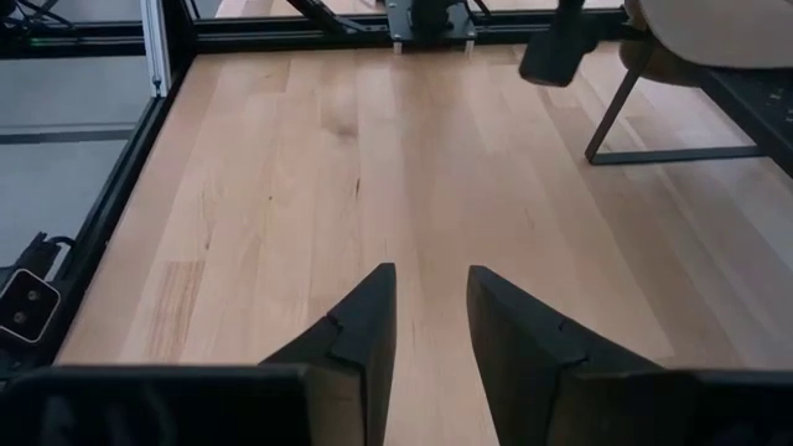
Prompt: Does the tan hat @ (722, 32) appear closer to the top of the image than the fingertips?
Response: yes

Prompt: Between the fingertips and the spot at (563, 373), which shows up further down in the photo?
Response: the spot at (563, 373)

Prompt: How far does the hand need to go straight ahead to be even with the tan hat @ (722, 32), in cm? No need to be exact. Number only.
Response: 21

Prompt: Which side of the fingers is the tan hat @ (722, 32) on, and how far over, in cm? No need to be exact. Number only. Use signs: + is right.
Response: 22

